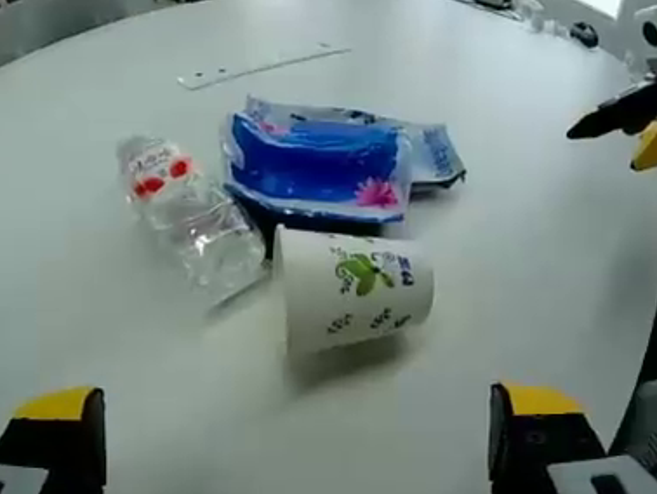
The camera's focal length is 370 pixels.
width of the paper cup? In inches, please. Around 2.1 in.
